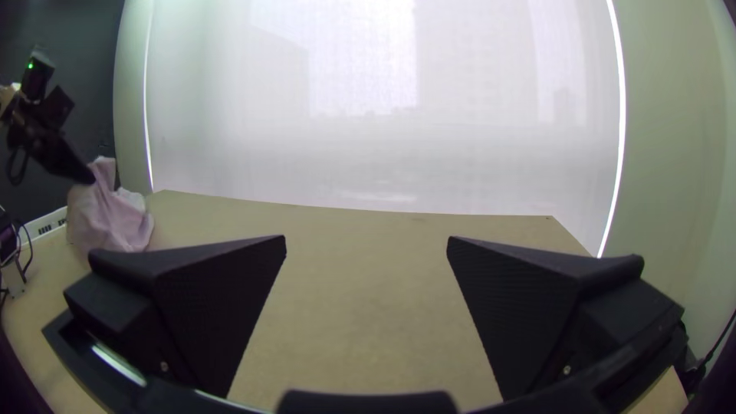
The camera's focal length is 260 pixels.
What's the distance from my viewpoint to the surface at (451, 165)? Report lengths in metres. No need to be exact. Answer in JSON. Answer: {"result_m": 0.64}
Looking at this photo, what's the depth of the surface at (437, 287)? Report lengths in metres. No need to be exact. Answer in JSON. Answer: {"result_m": 0.30}
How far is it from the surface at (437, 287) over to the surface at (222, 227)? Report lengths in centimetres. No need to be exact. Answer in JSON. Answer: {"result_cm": 43}
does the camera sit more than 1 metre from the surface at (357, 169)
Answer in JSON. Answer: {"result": false}
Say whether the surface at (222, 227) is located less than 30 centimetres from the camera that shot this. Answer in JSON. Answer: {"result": false}
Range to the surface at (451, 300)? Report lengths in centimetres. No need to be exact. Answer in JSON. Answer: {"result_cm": 27}
